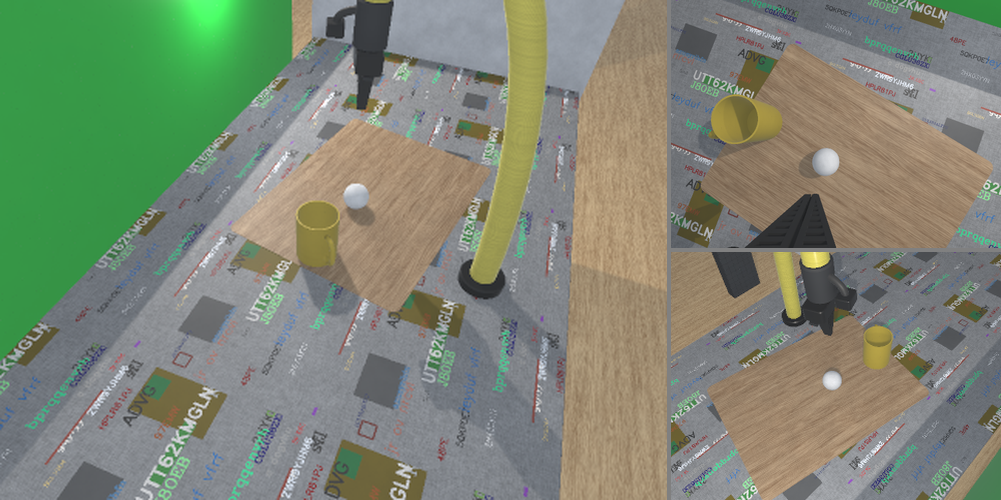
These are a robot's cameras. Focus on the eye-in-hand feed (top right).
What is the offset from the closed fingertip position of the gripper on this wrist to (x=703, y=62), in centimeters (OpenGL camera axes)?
(-30.1, 21.0, -26.2)

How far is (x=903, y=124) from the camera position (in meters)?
0.363

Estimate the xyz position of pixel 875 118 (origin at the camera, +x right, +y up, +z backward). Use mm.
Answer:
(90, 12, -366)

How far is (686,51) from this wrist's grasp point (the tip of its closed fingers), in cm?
49.3

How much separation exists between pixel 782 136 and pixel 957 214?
422 millimetres

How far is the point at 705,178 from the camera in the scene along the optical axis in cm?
37.4

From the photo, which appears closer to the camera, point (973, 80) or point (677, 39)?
point (973, 80)

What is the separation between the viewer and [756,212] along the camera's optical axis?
367 mm

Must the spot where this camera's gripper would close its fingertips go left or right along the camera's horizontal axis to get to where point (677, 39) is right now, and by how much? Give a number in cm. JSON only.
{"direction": "left", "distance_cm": 36.6}

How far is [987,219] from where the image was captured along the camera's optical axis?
34.9 centimetres

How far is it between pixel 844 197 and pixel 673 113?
1.476ft

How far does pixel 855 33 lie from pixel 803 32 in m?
0.120

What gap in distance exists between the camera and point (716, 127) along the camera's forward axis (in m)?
0.279

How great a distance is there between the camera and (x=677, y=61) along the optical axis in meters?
0.389

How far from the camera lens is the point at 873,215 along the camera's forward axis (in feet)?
1.172

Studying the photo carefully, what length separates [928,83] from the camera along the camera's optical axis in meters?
0.365

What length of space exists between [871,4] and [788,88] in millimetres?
276

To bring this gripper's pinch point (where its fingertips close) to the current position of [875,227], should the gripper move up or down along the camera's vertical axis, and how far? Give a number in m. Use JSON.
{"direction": "down", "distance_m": 0.166}

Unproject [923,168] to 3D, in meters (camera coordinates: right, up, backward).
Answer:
(0.194, -0.098, -0.357)

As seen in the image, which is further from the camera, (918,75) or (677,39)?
(677,39)

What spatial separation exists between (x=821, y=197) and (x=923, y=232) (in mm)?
235

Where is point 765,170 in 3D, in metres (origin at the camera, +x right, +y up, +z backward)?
(-0.162, -0.107, -0.370)

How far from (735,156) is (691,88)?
0.196m

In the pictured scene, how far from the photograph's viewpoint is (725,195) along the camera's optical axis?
1.218 ft

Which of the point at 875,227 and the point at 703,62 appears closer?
the point at 875,227
